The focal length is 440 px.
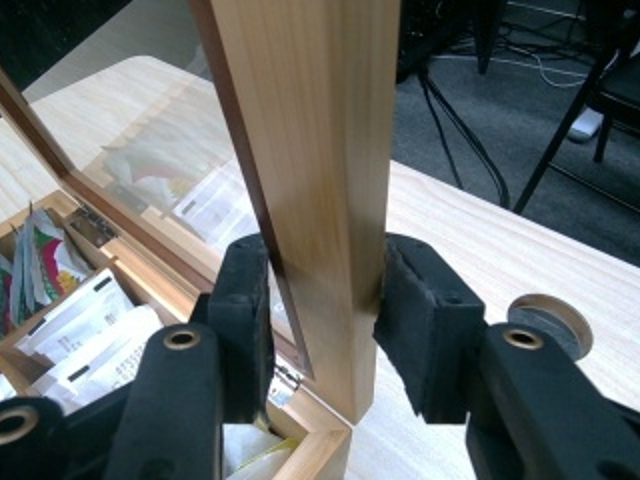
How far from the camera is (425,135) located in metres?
1.48

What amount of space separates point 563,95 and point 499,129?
344 mm

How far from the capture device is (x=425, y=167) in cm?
137.1

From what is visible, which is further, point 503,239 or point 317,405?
point 503,239

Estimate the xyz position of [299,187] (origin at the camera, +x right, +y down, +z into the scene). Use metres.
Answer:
(-0.004, -0.009, 0.074)

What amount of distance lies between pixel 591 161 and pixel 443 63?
2.350ft

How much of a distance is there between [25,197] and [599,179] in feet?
4.80

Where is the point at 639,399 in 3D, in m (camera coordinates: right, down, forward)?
(0.180, 0.090, 0.259)

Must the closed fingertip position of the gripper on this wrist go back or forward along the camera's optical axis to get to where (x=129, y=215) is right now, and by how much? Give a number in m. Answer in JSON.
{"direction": "forward", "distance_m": 0.125}

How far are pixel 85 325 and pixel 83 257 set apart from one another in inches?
2.23

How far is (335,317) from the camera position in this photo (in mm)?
99

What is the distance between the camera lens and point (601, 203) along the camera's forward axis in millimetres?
1271

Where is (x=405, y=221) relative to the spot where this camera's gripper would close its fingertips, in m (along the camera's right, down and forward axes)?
(0.066, -0.021, 0.238)

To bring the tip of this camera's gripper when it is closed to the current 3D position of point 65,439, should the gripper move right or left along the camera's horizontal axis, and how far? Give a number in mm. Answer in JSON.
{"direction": "left", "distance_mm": 35}

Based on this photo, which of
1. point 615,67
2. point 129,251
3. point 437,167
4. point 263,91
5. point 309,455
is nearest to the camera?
point 263,91

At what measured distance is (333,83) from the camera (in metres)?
0.06

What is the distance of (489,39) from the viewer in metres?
1.43

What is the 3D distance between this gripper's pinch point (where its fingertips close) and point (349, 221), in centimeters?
4.0

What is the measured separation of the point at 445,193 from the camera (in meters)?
0.37

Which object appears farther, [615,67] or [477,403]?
[615,67]

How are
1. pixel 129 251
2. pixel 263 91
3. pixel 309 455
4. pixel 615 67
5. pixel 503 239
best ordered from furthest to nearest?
pixel 615 67 > pixel 503 239 > pixel 129 251 > pixel 309 455 > pixel 263 91

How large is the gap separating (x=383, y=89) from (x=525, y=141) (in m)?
1.57

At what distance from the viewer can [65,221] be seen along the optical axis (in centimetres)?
24.7

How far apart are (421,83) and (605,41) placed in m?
0.76

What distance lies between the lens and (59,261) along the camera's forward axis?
24.0 cm

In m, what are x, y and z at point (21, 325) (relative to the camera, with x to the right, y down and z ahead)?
(-0.147, 0.042, 0.202)

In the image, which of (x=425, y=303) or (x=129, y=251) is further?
(x=129, y=251)
